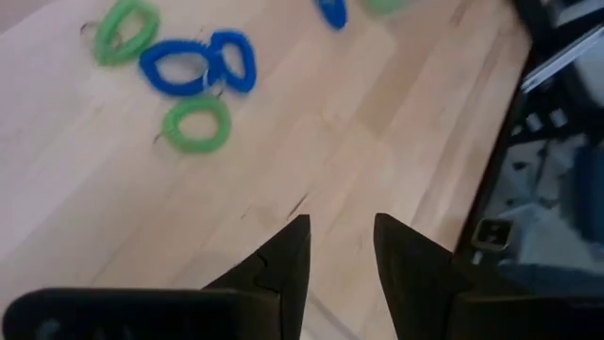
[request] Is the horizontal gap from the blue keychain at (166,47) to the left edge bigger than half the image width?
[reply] no
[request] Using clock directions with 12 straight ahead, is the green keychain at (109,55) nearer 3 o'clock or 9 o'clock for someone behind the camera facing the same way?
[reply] 9 o'clock
